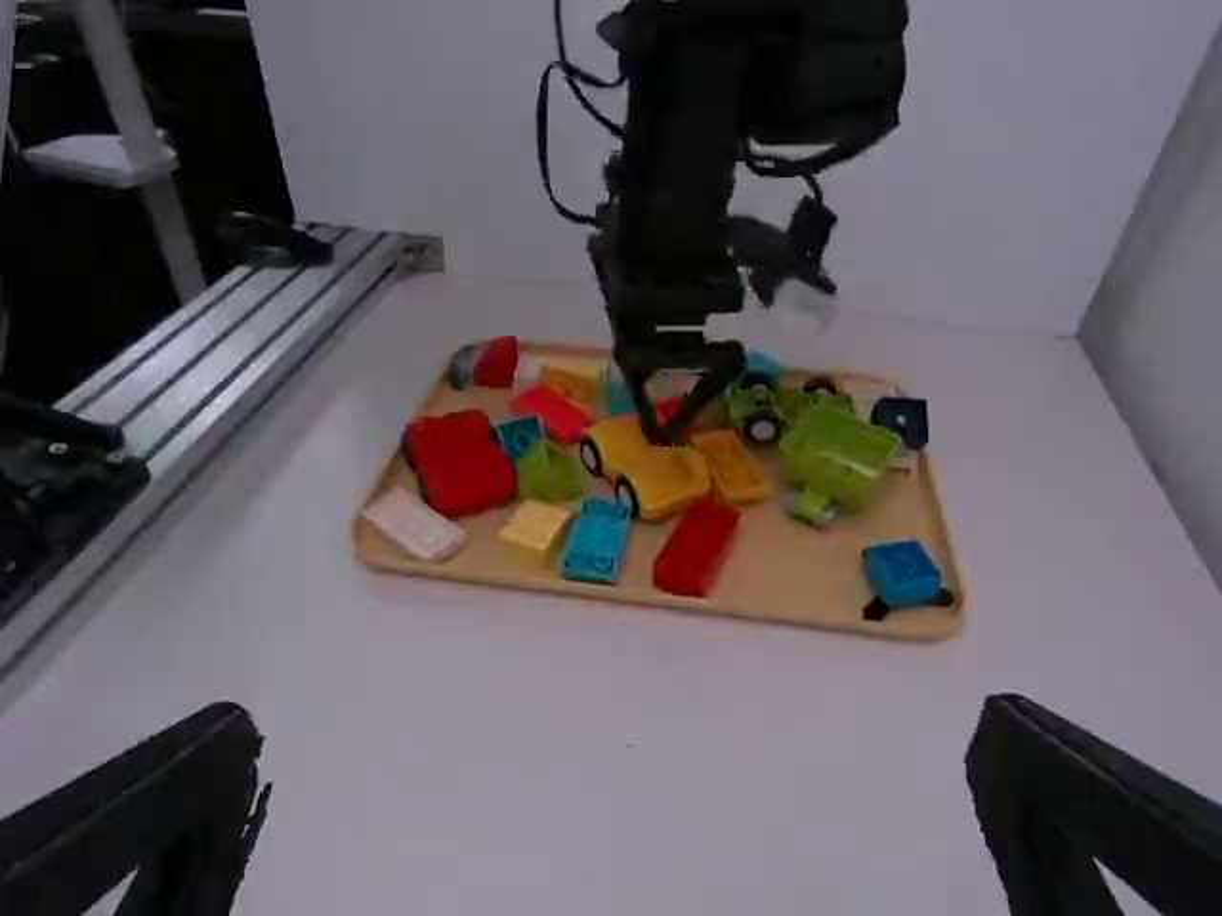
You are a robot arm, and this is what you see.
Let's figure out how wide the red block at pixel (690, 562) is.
Approx. 3.4 centimetres
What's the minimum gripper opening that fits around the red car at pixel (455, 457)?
Approx. 5.8 centimetres
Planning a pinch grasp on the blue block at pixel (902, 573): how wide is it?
Approx. 4.1 centimetres
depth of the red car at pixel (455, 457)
Approx. 50.0 centimetres
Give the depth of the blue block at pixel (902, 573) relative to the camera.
Approx. 43.3 centimetres
